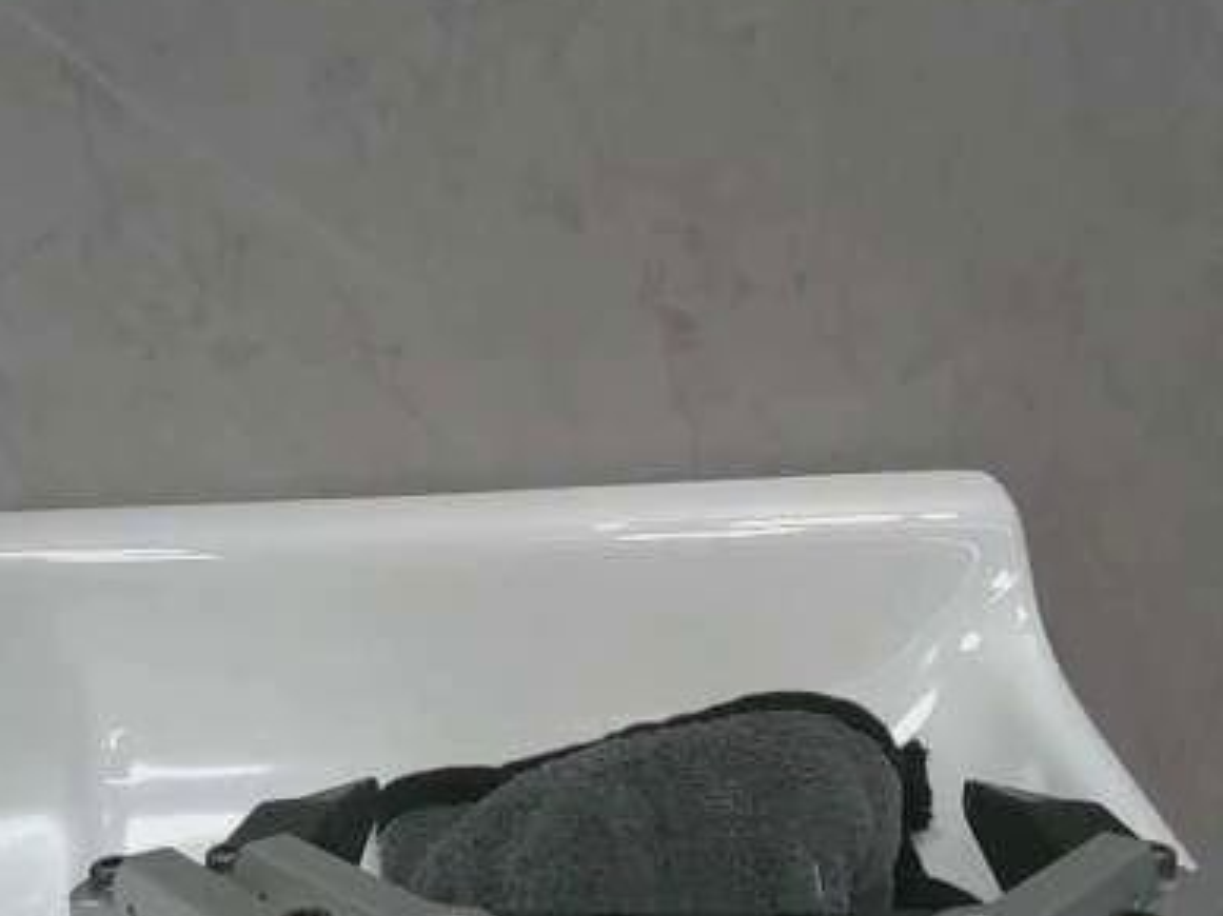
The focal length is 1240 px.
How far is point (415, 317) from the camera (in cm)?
28.4
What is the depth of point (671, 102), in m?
0.270
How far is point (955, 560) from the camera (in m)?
0.291
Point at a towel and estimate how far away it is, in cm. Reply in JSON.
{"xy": [677, 807], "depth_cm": 22.2}
